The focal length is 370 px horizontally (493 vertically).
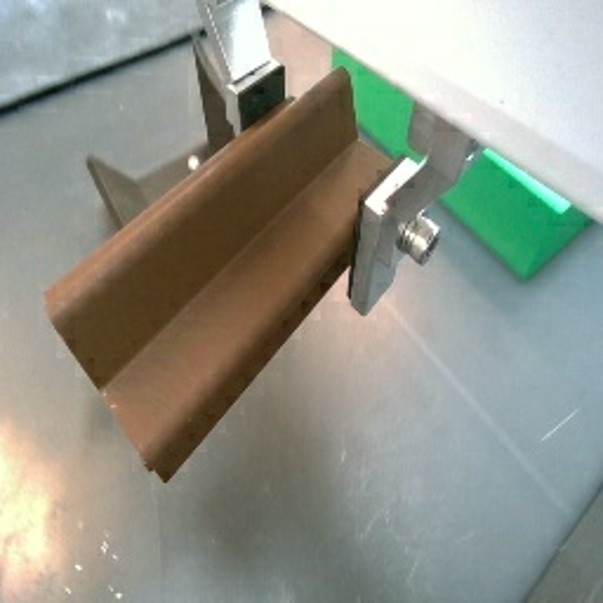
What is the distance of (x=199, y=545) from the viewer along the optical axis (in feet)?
0.592

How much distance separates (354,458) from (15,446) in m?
0.191

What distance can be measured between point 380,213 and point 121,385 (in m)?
0.082

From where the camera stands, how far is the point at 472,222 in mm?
277

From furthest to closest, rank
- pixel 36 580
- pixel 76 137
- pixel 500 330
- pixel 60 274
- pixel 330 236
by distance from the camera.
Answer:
pixel 76 137 > pixel 60 274 > pixel 500 330 > pixel 36 580 > pixel 330 236

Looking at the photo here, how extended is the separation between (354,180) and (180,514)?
5.92 inches

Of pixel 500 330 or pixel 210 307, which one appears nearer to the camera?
pixel 210 307

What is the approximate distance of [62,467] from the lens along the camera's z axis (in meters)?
0.200

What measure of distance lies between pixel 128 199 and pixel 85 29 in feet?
0.761

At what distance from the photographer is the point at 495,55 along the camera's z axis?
5.9cm

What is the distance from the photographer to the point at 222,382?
106 millimetres

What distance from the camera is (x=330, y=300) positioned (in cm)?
25.2

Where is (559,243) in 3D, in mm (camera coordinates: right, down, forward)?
(187, -30, 257)

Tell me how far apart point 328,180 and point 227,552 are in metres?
0.140

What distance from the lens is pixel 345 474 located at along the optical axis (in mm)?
196

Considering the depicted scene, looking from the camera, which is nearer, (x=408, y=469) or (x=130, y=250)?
(x=130, y=250)

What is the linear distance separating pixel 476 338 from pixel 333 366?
0.311 feet

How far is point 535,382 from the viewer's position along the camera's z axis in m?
0.220

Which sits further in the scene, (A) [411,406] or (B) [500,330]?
(B) [500,330]

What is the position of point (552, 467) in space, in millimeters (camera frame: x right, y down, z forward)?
(139, 67, 196)

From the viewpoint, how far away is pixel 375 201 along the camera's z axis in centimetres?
10.3

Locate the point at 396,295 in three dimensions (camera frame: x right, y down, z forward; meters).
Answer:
(0.070, -0.003, 0.253)

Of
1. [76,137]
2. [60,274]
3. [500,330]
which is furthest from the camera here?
[76,137]
